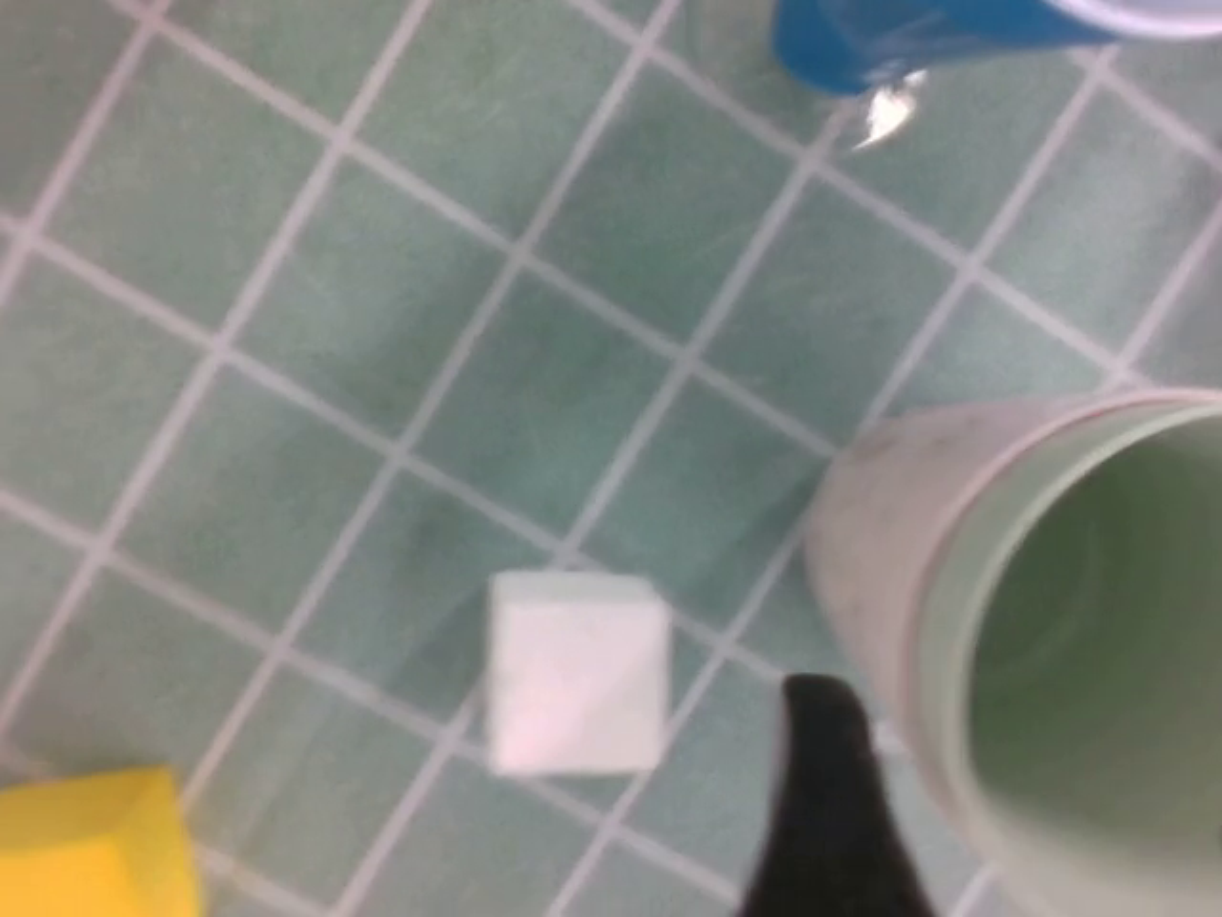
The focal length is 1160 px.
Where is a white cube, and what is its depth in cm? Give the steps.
Position in the image: (577, 673)
Opposite edges: (578, 572), (578, 774)
Size in the image = 774 - 572 = 202 px
Actual size ~ 3.9 cm
Distance from the camera = focal length * actual size / size in the image = 1160 * 3.9 / 202 = 22.4 cm
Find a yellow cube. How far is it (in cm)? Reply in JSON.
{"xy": [94, 849], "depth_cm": 20.9}
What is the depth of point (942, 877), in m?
0.269
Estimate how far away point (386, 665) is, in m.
0.246
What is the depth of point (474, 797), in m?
0.252
